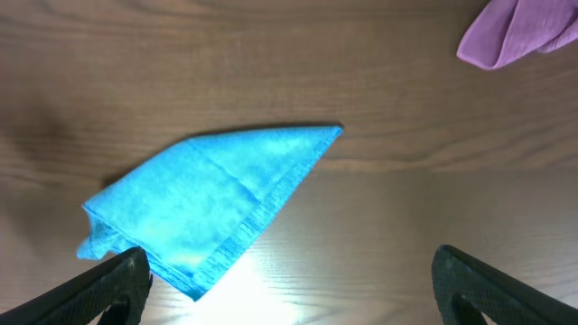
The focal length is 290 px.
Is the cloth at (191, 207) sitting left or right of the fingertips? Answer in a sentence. Relative to the gripper, the cloth at (191, 207) is on the left.
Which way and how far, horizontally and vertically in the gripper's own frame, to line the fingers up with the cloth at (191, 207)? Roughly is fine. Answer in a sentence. The alignment correction needed for the cloth at (191, 207) in the gripper frame is 12 cm left and 14 cm down.
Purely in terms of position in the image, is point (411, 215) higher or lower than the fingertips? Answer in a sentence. Point (411, 215) is higher in the image.
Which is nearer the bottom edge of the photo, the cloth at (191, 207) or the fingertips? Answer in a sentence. The fingertips are nearer the bottom of the photo than the cloth at (191, 207).
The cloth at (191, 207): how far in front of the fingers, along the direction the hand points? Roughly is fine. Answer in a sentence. Along the gripper's pointing direction, the cloth at (191, 207) lies ahead of the fingertips by 25 cm.
